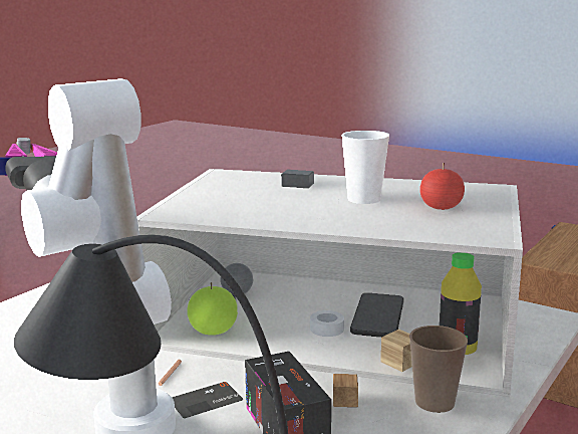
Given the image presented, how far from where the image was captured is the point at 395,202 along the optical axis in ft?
3.638

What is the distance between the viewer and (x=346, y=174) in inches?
43.54

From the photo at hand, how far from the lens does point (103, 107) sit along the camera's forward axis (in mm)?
784

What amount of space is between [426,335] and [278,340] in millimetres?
243

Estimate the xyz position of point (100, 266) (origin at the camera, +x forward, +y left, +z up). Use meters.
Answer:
(0.639, 0.166, -0.044)

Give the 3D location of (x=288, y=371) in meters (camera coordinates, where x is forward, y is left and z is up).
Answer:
(0.893, 0.001, -0.188)

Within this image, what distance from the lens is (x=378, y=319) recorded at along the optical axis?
45.25 inches

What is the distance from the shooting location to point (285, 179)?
1196mm

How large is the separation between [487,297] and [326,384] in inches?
15.21

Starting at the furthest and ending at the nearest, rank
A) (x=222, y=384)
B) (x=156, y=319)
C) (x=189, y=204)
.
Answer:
(x=189, y=204) → (x=222, y=384) → (x=156, y=319)

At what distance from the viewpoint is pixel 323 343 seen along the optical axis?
3.589 ft

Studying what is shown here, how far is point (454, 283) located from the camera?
1.035m

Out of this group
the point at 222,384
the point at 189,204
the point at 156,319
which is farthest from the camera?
the point at 189,204

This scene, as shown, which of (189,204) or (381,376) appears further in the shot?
(189,204)

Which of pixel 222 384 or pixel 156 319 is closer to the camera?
pixel 156 319

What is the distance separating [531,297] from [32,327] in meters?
1.939

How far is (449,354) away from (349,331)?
0.254m

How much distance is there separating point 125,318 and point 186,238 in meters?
0.568

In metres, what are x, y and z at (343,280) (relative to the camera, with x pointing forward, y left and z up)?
(1.319, -0.098, -0.114)

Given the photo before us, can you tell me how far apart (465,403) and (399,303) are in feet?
0.897

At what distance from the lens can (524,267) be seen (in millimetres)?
2297

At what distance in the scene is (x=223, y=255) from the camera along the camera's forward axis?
4.488ft
